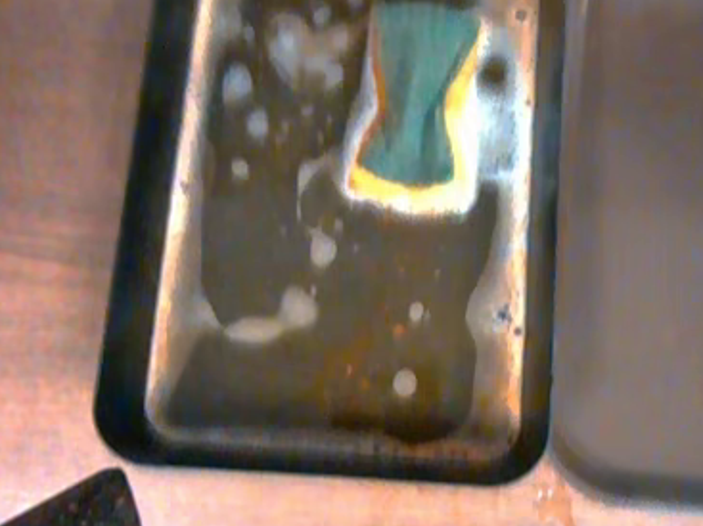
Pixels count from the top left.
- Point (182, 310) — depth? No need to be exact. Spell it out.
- Three hundred four millimetres
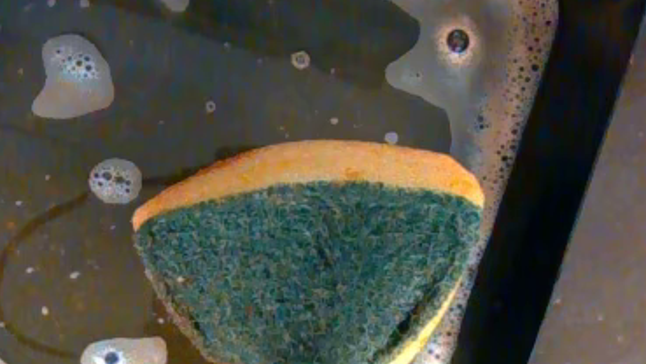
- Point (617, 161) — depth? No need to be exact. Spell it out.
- One hundred ninety-three millimetres
